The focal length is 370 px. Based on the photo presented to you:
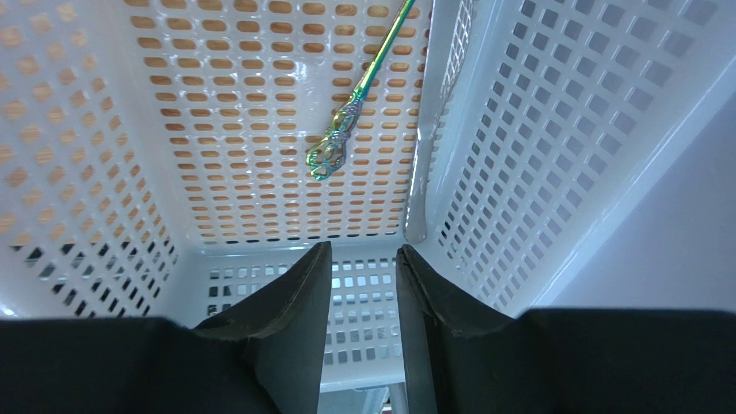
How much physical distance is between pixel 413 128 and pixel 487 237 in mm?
87

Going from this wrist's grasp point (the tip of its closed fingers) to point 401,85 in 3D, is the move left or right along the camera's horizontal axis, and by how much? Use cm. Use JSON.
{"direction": "right", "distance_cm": 2.3}

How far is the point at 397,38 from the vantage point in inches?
7.70

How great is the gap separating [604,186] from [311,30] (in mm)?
157

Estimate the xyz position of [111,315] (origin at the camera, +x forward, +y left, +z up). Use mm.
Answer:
(194, 133, -58)

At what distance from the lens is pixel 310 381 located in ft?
0.287

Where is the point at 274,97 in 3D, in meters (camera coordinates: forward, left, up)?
(0.211, 0.050, 0.062)

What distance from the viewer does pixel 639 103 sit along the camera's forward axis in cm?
14.2

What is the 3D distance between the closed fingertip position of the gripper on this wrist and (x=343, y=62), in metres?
0.109

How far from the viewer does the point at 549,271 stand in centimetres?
19.9

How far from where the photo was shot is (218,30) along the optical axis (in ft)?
0.594

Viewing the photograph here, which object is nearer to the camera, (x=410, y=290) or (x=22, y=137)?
(x=410, y=290)

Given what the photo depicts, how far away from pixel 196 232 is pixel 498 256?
21.7cm

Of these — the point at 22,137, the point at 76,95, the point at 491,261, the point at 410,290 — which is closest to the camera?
the point at 410,290

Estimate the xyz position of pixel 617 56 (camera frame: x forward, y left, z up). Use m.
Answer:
(0.146, -0.101, 0.060)

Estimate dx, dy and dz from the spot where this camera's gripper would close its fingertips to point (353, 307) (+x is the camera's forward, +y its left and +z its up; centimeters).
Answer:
(12.0, 0.6, -5.7)

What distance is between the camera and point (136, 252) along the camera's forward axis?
0.214 metres

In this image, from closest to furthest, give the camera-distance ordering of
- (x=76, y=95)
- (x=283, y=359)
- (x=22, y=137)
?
1. (x=283, y=359)
2. (x=22, y=137)
3. (x=76, y=95)

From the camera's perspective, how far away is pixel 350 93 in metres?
0.215

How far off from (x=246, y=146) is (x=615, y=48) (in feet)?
0.640

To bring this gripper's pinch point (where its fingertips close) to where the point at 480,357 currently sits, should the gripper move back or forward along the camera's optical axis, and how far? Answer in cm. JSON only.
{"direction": "back", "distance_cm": 10.6}

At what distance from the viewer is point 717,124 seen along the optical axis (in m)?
0.128

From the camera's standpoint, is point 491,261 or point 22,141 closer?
point 22,141

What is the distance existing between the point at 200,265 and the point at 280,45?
0.180 meters

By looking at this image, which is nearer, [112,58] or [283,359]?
[283,359]

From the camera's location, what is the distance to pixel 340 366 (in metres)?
0.247

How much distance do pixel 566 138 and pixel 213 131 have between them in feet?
0.629
